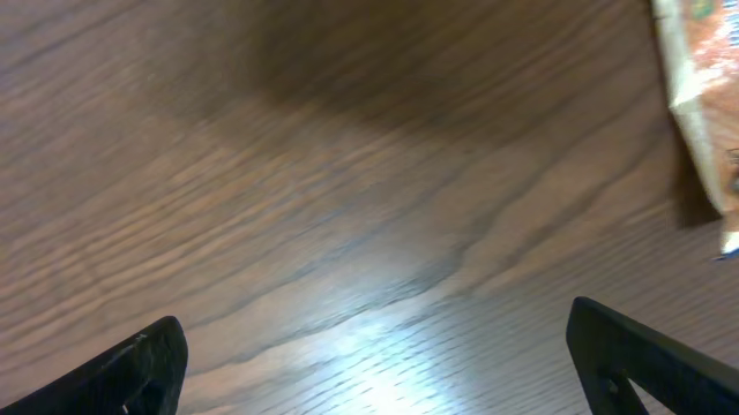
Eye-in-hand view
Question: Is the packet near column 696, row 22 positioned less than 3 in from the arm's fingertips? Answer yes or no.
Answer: no

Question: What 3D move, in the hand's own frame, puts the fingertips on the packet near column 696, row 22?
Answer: right by 5.2 in, then up by 3.0 in, then forward by 3.8 in

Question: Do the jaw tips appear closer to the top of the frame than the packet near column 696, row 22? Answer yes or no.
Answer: no

